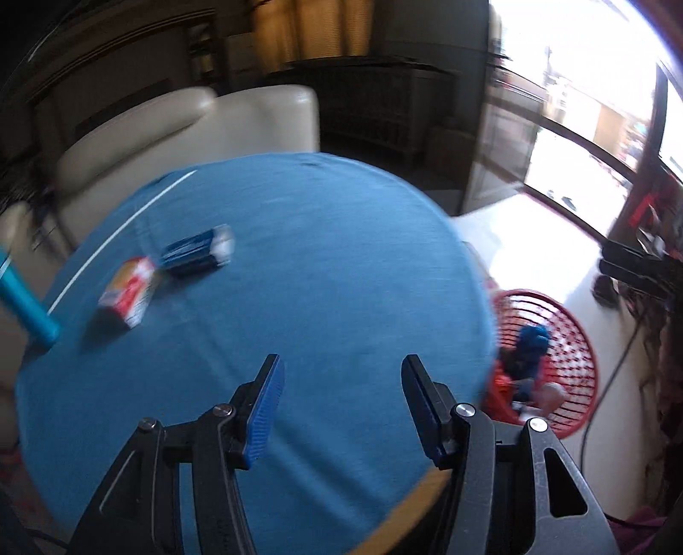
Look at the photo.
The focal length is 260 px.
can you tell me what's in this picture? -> a black two-fingered gripper is over a rounded blue-covered table with a couple of small boxes on it, with a red basket on the floor and a cream seat behind.
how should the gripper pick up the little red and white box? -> grip its sides gently, don't crush it
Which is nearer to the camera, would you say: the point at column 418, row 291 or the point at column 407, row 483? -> The point at column 407, row 483.
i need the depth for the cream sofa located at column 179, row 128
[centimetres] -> About 52.5 cm.
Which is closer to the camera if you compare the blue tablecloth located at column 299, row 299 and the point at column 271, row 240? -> The blue tablecloth located at column 299, row 299.
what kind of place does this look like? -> it looks like a dim indoor room with a bright open doorway to the outside.
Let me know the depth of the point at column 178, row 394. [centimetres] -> About 21.1 cm.
